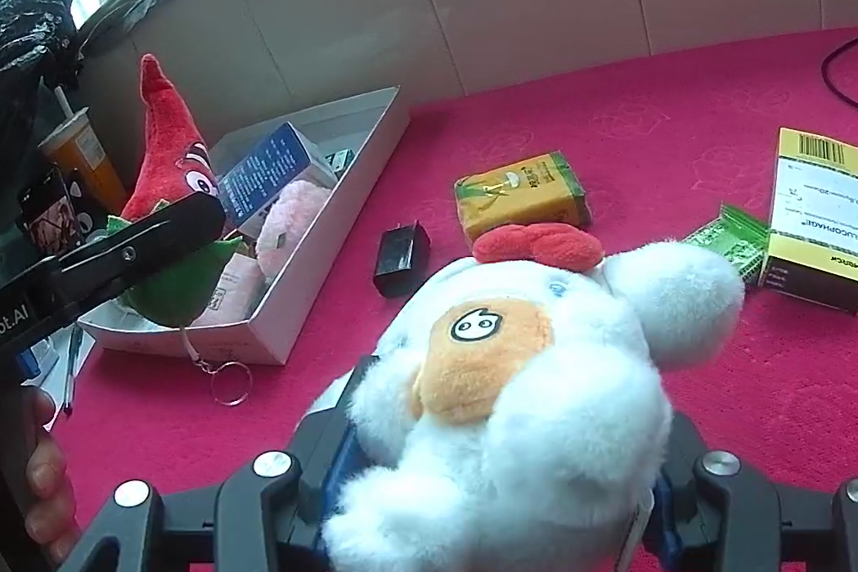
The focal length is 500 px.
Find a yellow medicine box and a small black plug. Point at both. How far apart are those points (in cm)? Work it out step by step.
Yellow medicine box: pixel (821, 217), depth ≈ 21.1 cm
Small black plug: pixel (403, 258), depth ≈ 30.0 cm
Gap across the image ≈ 21.7 cm
Depth gap = 30.0 − 21.1 = 8.9 cm
Straight-line distance = √(gap across the image² + depth gap²) = √(21.7² + 8.9²) = 23.5 cm
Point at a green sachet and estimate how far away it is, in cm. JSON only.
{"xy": [727, 241], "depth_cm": 24.2}
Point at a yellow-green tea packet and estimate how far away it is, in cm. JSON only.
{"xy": [523, 192], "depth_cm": 30.0}
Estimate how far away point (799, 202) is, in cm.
22.0
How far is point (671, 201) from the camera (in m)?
0.298
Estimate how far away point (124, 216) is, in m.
0.151
